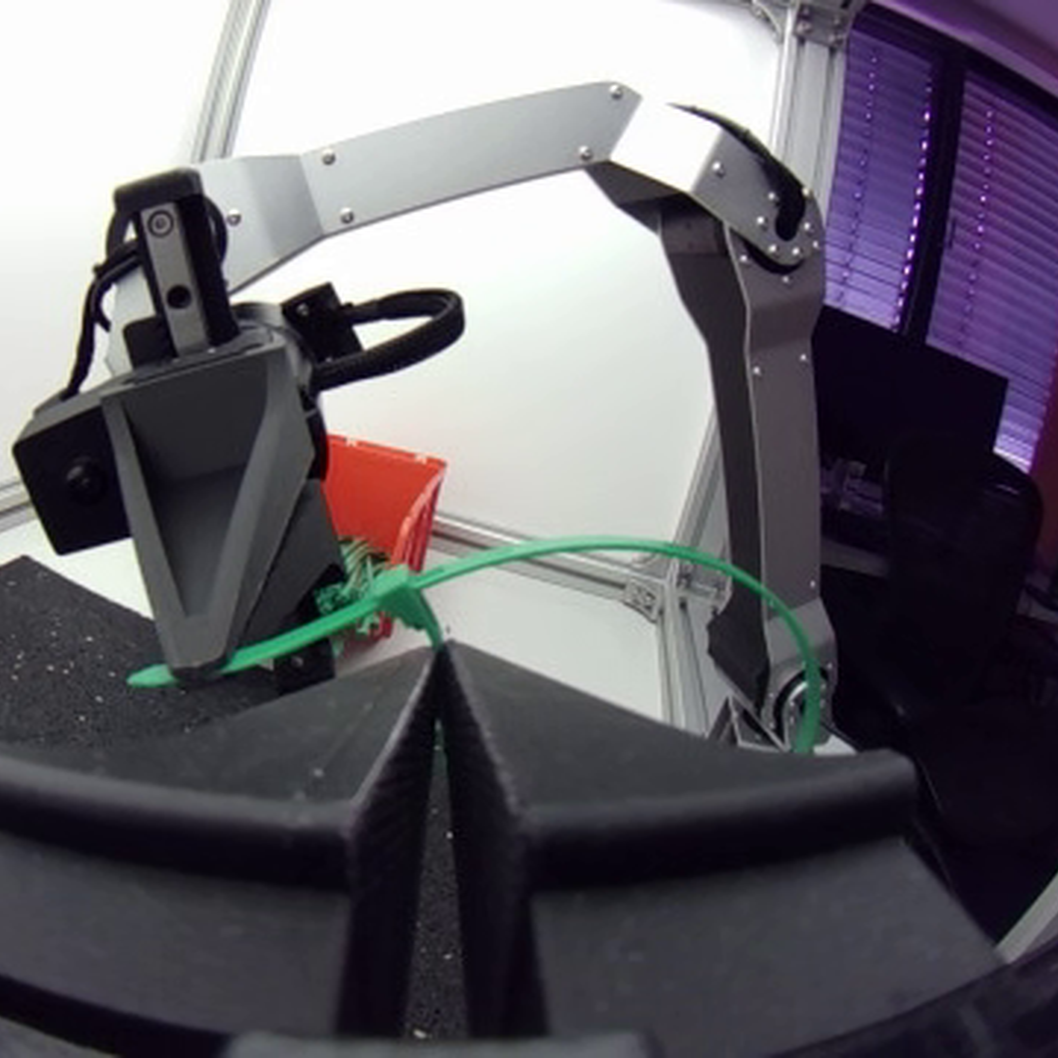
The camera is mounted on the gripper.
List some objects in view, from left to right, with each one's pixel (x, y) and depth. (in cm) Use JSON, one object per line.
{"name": "red plastic bin", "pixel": [380, 495], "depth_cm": 72.5}
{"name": "window blind", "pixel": [874, 201], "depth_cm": 194.5}
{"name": "black computer monitor", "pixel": [877, 389], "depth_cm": 152.7}

